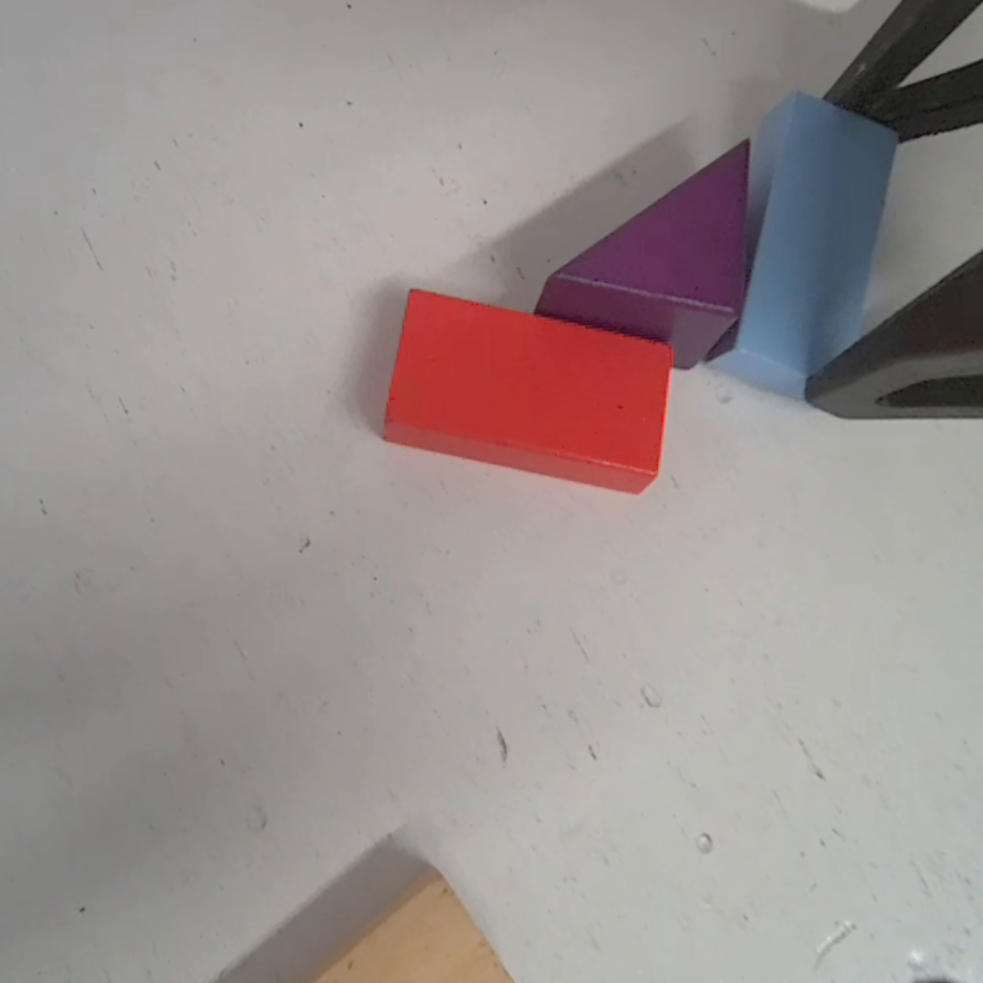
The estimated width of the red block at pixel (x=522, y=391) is 31 mm.
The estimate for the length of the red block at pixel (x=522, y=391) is 58 mm.
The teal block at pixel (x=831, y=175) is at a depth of 214 mm.
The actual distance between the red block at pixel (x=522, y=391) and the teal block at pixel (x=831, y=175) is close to 87 mm.
